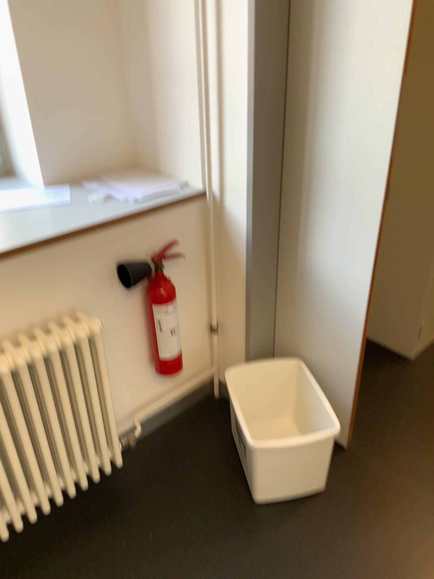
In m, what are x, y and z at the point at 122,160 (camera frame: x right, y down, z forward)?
(-0.40, -0.52, 2.02)

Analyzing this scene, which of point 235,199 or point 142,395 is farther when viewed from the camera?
point 142,395

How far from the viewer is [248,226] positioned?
167 cm

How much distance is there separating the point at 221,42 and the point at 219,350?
122 cm

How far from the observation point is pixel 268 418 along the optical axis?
201cm

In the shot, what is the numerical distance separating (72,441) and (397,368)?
1.56m

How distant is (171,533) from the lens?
63.1 inches

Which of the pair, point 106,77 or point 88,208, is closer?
point 88,208

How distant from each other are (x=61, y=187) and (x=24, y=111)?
294 mm

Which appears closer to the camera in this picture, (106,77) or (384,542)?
(384,542)

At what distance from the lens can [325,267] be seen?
1.67 m

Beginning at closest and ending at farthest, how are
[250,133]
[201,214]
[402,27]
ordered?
[402,27] → [250,133] → [201,214]

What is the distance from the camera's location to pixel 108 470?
5.78 ft

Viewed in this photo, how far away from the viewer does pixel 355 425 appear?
200 cm

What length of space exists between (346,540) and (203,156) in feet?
4.56

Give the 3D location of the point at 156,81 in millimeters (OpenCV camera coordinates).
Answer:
(-220, -737, 1756)

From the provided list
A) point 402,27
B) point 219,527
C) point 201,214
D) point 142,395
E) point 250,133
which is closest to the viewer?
point 402,27

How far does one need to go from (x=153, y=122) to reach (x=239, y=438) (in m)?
1.22

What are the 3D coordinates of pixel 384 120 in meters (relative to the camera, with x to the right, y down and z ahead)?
(0.47, -0.46, 1.35)

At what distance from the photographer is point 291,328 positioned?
1918mm

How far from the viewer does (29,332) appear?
1.43 meters

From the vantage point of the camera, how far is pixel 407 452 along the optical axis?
6.15 feet

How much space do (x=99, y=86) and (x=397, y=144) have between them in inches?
49.2
